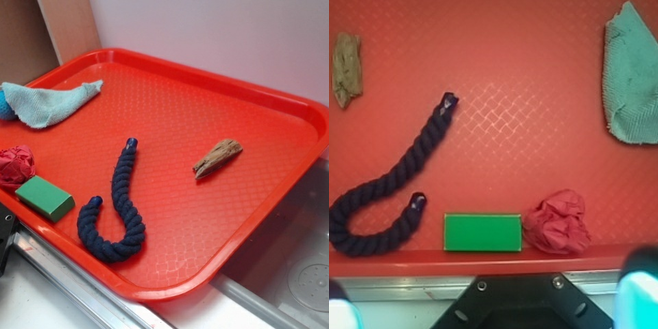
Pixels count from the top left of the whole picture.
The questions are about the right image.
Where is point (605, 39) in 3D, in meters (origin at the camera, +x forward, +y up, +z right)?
(0.309, 0.110, 0.098)

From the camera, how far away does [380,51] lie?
0.30 m

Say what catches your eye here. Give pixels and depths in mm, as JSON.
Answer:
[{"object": "red tray", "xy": [488, 9], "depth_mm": 308}]

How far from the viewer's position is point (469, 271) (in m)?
0.27

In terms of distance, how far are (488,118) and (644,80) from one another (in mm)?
137

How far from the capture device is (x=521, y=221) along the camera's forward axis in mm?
285

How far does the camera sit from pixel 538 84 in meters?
0.30

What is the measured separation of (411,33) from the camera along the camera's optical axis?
0.30 meters

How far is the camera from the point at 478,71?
0.989 ft

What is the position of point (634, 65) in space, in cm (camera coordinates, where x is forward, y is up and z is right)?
(30.1, 8.5, 12.1)

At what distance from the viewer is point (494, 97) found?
0.30m

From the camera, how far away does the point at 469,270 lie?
26.6cm

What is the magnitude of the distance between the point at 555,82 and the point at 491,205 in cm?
11.8

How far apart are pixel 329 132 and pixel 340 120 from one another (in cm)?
1.3

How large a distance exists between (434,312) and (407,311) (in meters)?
0.02
